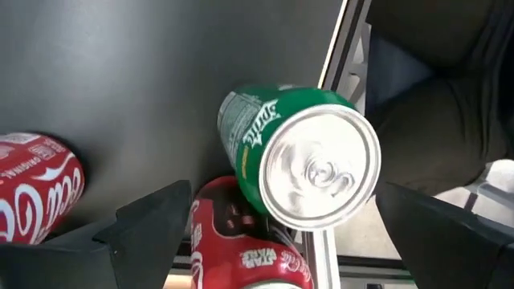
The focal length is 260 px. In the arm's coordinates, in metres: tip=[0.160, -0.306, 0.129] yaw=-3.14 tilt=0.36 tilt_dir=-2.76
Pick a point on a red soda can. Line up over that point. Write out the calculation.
Red soda can: pixel (42, 173)
Spot straight below the gripper: (283, 192)
Gap right in the image ≈ -0.115 m
Gap up in the image ≈ -0.004 m
Image right, in the arm's axes = (cos(yaw), sin(yaw)) = (cos(-3.14), sin(-3.14)) = (-1.000, -0.002)
Image up, in the arm's axes = (-sin(yaw), cos(yaw)) = (0.002, -1.000)
Move = gap right × image right + gap up × image up = -0.115 × (-1.000, -0.002) + (-0.004) × (0.002, -1.000) = (0.115, 0.004) m
Target = tip + move = (0.160, -0.306) + (0.115, 0.004) = (0.275, -0.302) m
Length of the move = √(0.115² + 0.004²) = 0.115 m
Lined up before moving (within 0.02 m)? 0.115 ≥ 0.02, so no
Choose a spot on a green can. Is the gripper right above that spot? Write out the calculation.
Green can: pixel (300, 140)
Spot straight below the gripper: (283, 192)
Gap right in the image ≈ 0.007 m
Gap up in the image ≈ 0.022 m
Image right, in the arm's axes = (cos(yaw), sin(yaw)) = (cos(-3.14), sin(-3.14)) = (-1.000, -0.002)
Image up, in the arm's axes = (-sin(yaw), cos(yaw)) = (0.002, -1.000)
Move = gap right × image right + gap up × image up = 0.007 × (-1.000, -0.002) + 0.022 × (0.002, -1.000) = (-0.007, -0.022) m
Target = tip + move = (0.160, -0.306) + (-0.007, -0.022) = (0.153, -0.328) m
Length of the move = √((-0.007)² + (-0.022)²) = 0.023 m
Lined up (within 0.02 m)? 0.023 ≥ 0.02, so no
